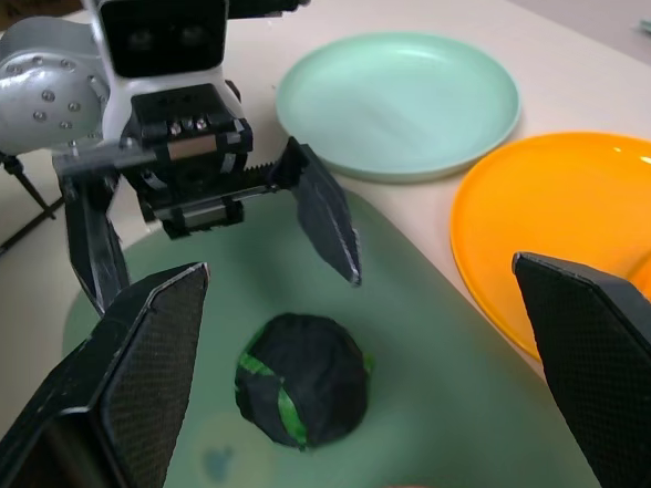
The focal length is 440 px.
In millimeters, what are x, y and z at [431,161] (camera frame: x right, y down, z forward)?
(78, -61, 322)

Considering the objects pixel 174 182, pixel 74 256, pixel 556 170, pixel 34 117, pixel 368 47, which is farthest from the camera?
pixel 368 47

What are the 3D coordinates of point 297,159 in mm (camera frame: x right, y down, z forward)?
(-12, -36, 187)

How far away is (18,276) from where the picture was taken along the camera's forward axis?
282 mm

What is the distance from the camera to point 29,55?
203 millimetres

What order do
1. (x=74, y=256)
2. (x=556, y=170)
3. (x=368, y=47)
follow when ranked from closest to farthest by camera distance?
(x=74, y=256)
(x=556, y=170)
(x=368, y=47)

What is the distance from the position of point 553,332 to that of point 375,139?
0.278 m

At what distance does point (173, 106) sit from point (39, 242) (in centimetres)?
19.9

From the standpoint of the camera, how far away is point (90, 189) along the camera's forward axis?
0.527 ft

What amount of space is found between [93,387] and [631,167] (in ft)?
1.149

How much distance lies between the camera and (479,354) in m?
0.232

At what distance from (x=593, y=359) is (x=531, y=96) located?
0.357 m

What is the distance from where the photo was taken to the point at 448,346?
23.5cm

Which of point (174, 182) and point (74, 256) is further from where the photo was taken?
point (174, 182)

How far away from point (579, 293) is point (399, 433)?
156 millimetres

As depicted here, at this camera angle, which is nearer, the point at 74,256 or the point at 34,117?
the point at 74,256

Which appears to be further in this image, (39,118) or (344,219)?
(39,118)

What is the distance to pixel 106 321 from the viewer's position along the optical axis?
0.069m

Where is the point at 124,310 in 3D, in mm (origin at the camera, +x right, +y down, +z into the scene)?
(-33, 11, 71)

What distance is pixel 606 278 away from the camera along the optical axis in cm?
7.7

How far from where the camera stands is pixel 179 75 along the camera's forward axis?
17.1 cm

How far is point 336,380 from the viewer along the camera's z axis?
0.179m
